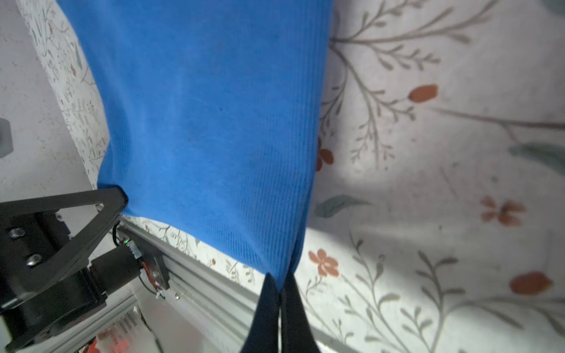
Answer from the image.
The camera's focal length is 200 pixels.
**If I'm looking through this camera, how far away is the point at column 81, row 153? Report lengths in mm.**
458

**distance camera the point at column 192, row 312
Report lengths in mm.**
292

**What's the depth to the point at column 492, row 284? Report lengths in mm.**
73

